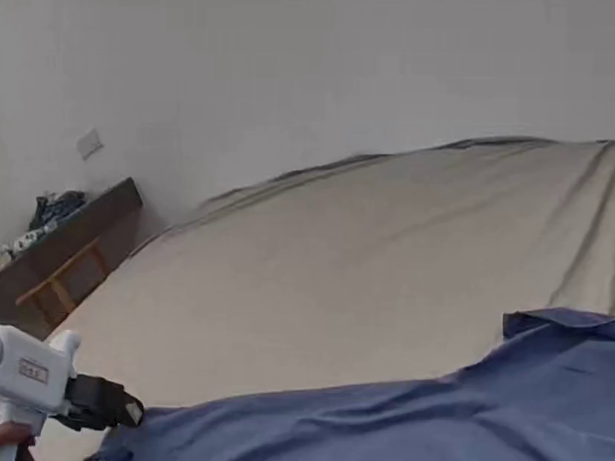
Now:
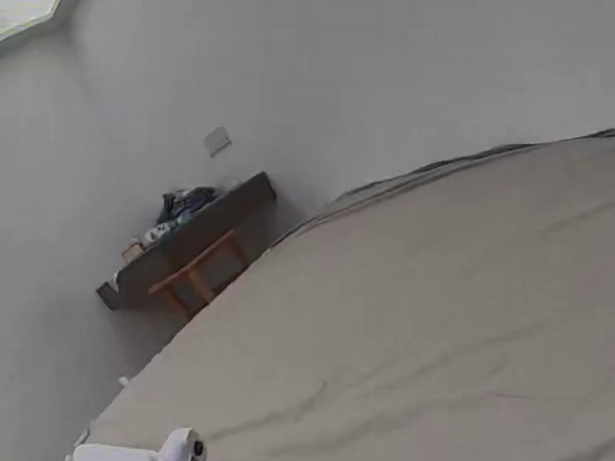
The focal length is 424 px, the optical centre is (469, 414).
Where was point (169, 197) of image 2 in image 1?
[42, 200]
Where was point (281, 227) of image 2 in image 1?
[143, 235]
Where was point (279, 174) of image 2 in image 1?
[145, 180]
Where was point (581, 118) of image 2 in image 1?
[435, 129]
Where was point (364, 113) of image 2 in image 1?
[228, 120]
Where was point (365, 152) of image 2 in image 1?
[227, 159]
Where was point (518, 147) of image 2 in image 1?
[372, 157]
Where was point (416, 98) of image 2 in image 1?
[278, 106]
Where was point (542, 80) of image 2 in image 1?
[400, 90]
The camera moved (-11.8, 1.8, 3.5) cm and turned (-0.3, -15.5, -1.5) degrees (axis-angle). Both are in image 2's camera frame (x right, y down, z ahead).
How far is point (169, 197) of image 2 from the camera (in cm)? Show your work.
Same point in image 1: (42, 200)
Lens distortion: too large to triangulate
Depth ~ 165.4 cm
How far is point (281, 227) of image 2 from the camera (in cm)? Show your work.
Same point in image 1: (143, 235)
Lens distortion: too large to triangulate
Depth ~ 173.8 cm
